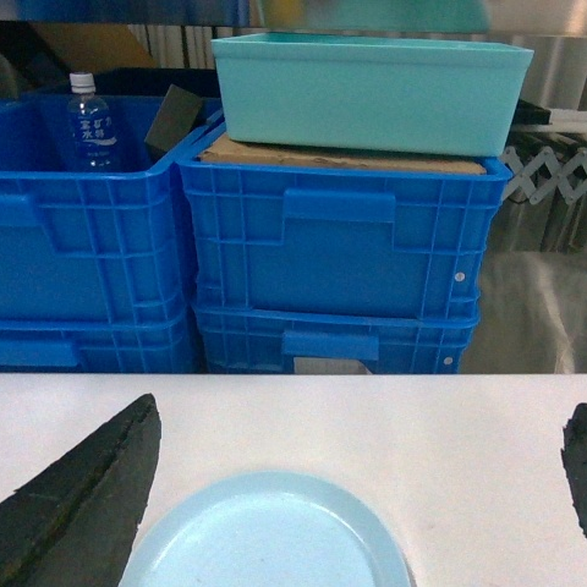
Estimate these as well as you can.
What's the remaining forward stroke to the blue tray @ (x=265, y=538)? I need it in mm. About 144 mm.
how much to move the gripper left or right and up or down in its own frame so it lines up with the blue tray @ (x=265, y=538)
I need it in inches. Left by 1.9 in; down by 10.0 in.
